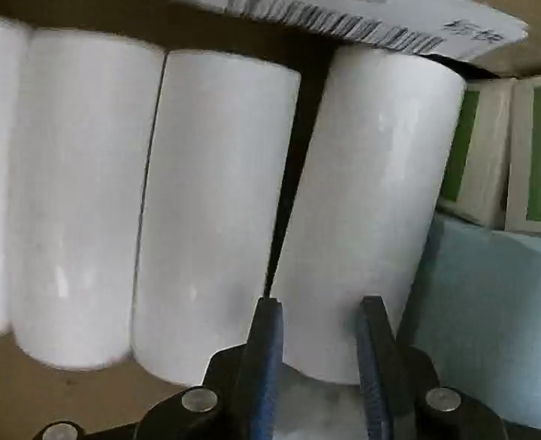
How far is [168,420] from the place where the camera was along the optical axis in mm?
73

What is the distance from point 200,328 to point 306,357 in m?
0.03

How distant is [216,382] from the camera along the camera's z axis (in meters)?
0.09

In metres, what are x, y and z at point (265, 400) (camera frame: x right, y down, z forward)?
(-0.001, 0.033, 0.081)

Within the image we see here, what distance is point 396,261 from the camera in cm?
12.6

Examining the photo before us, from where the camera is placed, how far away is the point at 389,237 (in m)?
0.12

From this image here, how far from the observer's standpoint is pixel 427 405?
0.247 ft

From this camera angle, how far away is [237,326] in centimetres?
13.7

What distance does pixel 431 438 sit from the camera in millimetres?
72

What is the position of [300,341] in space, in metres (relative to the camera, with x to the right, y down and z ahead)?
(0.008, 0.035, 0.131)

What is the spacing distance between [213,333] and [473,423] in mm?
85

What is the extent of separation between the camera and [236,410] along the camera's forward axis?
0.08 metres

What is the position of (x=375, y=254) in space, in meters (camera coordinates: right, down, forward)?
(0.029, 0.010, 0.124)

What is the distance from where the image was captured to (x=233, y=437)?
73 mm
